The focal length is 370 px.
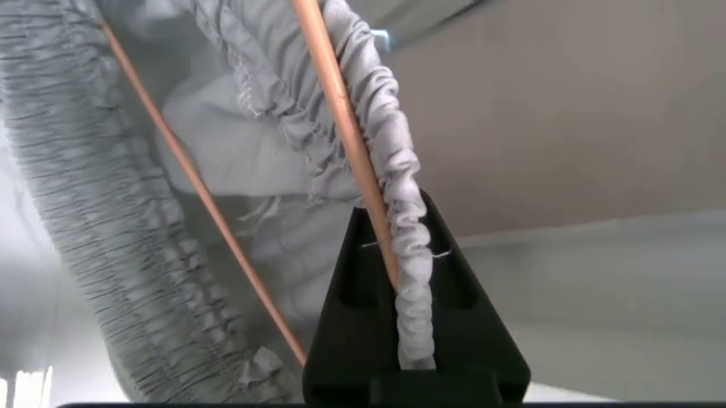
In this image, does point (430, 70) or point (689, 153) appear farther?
point (430, 70)

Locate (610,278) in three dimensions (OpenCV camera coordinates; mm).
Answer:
(680, 205, 972)

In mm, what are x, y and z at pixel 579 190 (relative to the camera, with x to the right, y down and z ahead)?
(609, -33, 1001)

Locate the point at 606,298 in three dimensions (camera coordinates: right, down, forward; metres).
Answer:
(0.672, 0.262, 0.978)

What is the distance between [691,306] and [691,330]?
58mm

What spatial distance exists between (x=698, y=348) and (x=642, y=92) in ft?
2.121

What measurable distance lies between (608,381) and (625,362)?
71 millimetres

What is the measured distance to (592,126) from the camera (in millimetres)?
985

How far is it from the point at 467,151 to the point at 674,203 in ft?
1.871

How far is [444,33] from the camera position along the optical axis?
53.01 inches

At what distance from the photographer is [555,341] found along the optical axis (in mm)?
1068

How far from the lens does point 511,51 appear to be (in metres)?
1.155

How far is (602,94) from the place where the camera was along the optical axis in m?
0.972

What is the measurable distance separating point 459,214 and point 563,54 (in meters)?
0.567

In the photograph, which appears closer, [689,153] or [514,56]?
[689,153]

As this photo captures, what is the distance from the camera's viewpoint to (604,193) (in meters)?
0.967

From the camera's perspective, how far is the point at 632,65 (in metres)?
0.937

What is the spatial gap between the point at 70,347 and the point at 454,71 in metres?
1.378

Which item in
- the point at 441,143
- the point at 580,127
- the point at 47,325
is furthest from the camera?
the point at 441,143

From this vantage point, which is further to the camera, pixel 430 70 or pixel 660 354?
pixel 430 70

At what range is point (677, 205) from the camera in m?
0.884

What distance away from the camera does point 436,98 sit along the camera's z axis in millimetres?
1349

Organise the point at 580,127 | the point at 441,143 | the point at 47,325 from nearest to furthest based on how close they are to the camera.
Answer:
the point at 47,325
the point at 580,127
the point at 441,143
